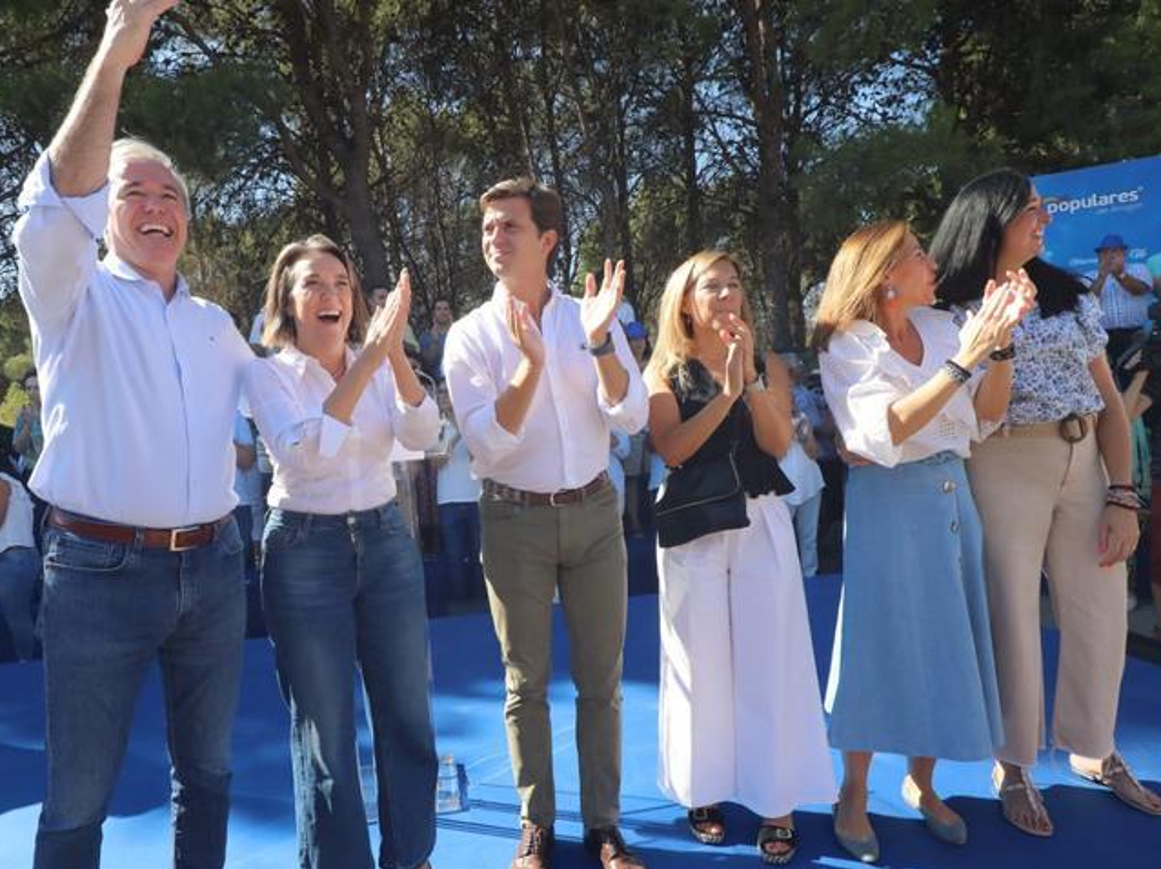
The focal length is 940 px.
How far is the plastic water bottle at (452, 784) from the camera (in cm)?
312.3
